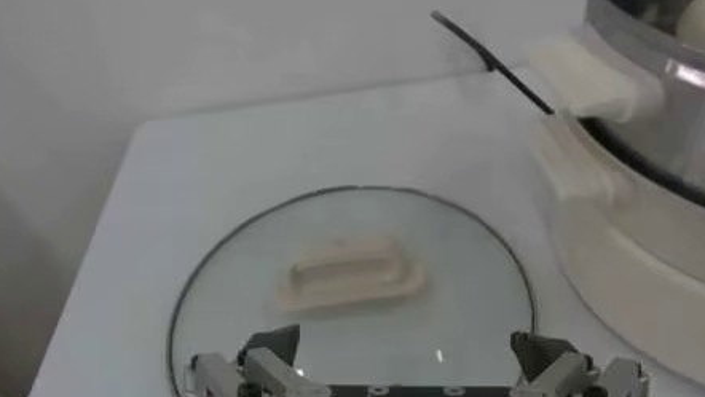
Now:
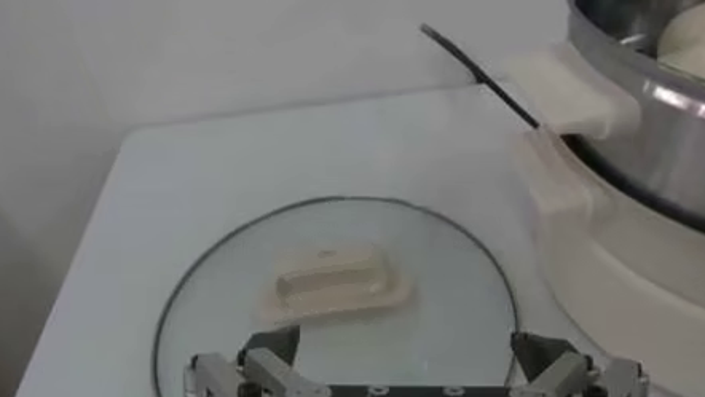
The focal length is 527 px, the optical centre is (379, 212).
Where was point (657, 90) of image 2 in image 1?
[681, 69]
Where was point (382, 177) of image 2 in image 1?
[394, 167]
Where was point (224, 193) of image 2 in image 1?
[235, 184]
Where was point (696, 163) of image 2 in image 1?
out of view
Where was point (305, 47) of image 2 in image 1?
[315, 36]
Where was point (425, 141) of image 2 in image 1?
[437, 130]
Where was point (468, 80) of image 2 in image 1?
[480, 67]
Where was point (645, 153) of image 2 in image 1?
[666, 136]
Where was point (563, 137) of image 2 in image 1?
[581, 122]
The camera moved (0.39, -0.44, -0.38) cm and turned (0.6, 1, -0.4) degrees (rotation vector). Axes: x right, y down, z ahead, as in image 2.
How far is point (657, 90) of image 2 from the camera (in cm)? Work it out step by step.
In image 1: (681, 69)
Lens distortion: small
With the camera's turn undone = (681, 69) rotated by (-0.6, -1, 0.4) degrees = (669, 78)
Disparity in x = 669 − 657 = 12 px
Pixels from centre = 669 − 379 = 290 px
Depth = (focal length × move right − pixels from centre × move ahead) ÷ disparity = (527 × 0.39 − 290 × (-0.38)) ÷ 12 = (205.53 − (-110.2)) ÷ 12 = 315.73 ÷ 12 = 26.3 cm
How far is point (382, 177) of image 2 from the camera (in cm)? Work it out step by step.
In image 1: (394, 167)
Lens distortion: small
With the camera's turn undone = (394, 167) rotated by (-0.6, -1, 0.4) degrees = (385, 173)
Disparity in y = 173 − 177 = -4 px, too small to triangulate
Depth by eye ≈ 54.2 cm
